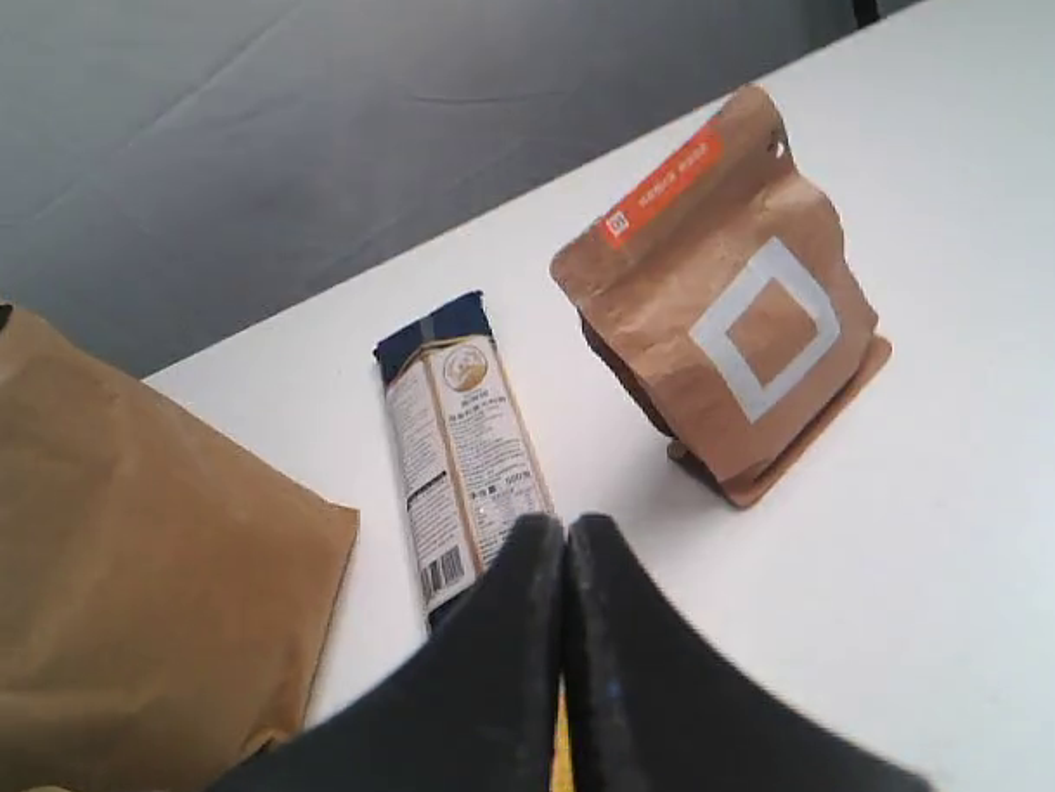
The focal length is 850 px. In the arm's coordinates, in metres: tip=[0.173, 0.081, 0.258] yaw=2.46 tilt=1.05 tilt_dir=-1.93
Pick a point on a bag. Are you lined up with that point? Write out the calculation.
Bag: at (141, 591)
Going straight down, the gripper lands: below the image
Gap right in the image ≈ -0.276 m
Gap up in the image ≈ 0.099 m
Image right, in the arm's axes = (cos(yaw), sin(yaw)) = (cos(2.46), sin(2.46)) = (-0.777, 0.630)
Image up, in the arm's axes = (-sin(yaw), cos(yaw)) = (-0.630, -0.777)
Move = gap right * image right + gap up * image up = -0.276 * (-0.777, 0.630) + 0.099 * (-0.630, -0.777) = (0.152, -0.251) m
New position = tip + move = (0.173, 0.081) + (0.152, -0.251) = (0.325, -0.170) m
Distance to move = sqrt(0.152^2 + (-0.251)^2) = 0.293 m
Lined up (within 0.02 m)? 0.293 >= 0.02, so no
